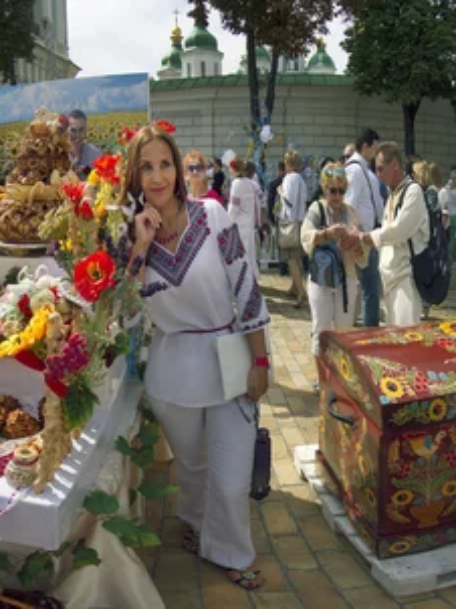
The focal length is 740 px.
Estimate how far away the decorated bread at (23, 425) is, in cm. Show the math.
Edges: (2, 429), (40, 429)
Real size ≈ 17.6 cm
Size in pixels = 40 − 2 = 38 px
Depth = focal length × real size ÷ size in pixels = 740 × 17.6 ÷ 38 = 342.7 cm
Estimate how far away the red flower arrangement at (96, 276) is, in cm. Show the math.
Edges: (94, 251), (94, 302)
Real size ≈ 19.9 cm
Size in pixels = 302 − 251 = 51 px
Depth = focal length × real size ÷ size in pixels = 740 × 19.9 ÷ 51 = 288.7 cm
